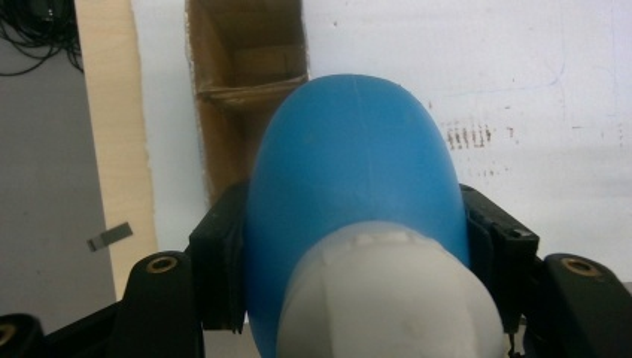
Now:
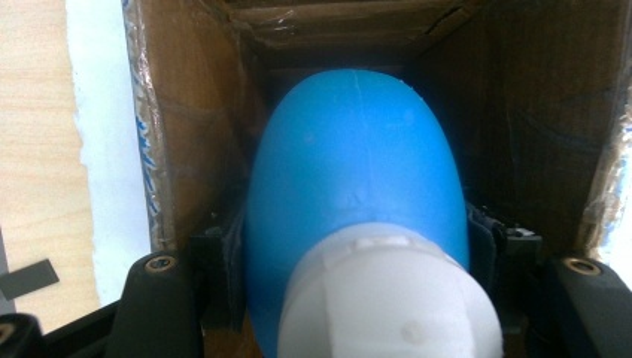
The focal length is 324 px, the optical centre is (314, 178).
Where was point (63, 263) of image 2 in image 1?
[135, 224]
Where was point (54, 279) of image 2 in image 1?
[130, 233]
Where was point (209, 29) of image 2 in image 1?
[213, 111]
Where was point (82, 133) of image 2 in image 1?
[148, 153]
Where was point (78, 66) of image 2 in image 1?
[146, 119]
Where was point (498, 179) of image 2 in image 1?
hidden
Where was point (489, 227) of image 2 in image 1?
on the gripper
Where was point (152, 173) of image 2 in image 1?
[201, 151]
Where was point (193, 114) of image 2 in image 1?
[209, 137]
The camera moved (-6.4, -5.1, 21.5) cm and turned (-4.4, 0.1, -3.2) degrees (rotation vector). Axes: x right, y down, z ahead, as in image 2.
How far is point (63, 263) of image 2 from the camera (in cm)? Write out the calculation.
In image 1: (135, 224)
Lens distortion: small
Corrected for the turn = (135, 224) rotated by (4.4, -0.1, 3.2) degrees = (134, 189)
Parallax in y = 189 − 263 = -74 px
Pixels from centre = 189 − 178 = 11 px
Depth = (focal length × move down − pixels from centre × move ahead) ÷ parallax = (324 × (-5.1) − 11 × 21.5) ÷ (-74) = (-1652.4 − 236.5) ÷ (-74) = -1888.9 ÷ (-74) = 25.5 cm
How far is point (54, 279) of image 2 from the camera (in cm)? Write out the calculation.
In image 1: (130, 233)
Lens distortion: small
Corrected for the turn = (130, 233) rotated by (4.4, -0.1, 3.2) degrees = (129, 197)
Parallax in y = 197 − 279 = -82 px
Pixels from centre = 197 − 178 = 19 px
Depth = (focal length × move down − pixels from centre × move ahead) ÷ parallax = (324 × (-5.1) − 19 × 21.5) ÷ (-82) = (-1652.4 − 408.5) ÷ (-82) = -2060.9 ÷ (-82) = 25.1 cm
